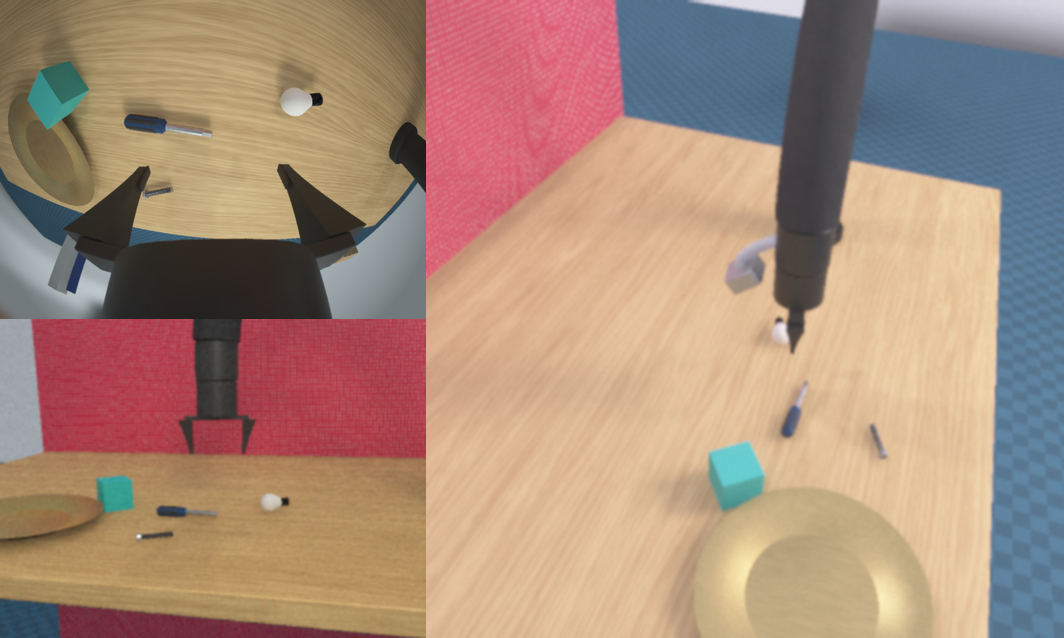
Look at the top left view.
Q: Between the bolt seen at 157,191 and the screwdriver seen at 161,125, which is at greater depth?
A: the bolt
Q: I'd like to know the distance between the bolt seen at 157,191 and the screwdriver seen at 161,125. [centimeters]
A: 11.0 cm
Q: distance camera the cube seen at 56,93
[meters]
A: 0.103 m
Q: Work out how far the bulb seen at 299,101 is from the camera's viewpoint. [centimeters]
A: 13.4 cm
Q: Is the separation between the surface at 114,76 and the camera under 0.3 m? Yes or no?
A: yes
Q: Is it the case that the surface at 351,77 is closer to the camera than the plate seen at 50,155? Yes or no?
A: yes
